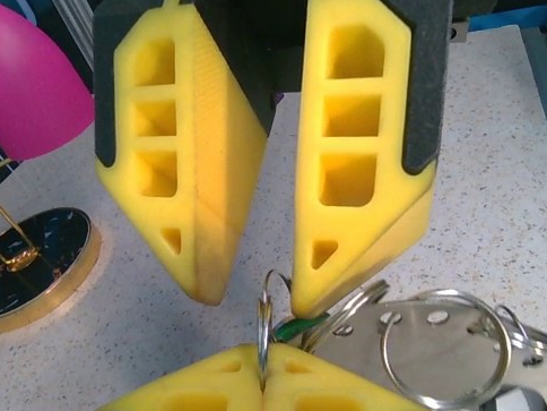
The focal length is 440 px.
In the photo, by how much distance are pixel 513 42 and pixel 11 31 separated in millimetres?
516

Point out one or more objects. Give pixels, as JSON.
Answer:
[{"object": "keyring", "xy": [262, 320]}]

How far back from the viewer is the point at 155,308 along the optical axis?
37.0 centimetres

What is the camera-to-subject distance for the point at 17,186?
2.029 ft

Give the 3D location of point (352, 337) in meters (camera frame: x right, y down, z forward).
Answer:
(0.020, 0.033, 0.111)

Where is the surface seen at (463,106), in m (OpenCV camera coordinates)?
(0.194, -0.100, 0.455)

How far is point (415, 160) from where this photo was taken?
0.257 feet

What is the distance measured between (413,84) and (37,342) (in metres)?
0.41

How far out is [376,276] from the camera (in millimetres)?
328

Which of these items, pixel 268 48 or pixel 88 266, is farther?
pixel 88 266

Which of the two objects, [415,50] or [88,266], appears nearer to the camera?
[415,50]

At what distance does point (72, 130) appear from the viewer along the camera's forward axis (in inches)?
13.05

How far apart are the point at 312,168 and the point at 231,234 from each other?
0.04 m

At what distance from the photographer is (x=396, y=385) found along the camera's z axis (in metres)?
0.10

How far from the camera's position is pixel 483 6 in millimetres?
114

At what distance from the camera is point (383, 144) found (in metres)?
0.08

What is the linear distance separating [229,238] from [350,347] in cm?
4.1

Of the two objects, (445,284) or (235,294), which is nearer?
(445,284)
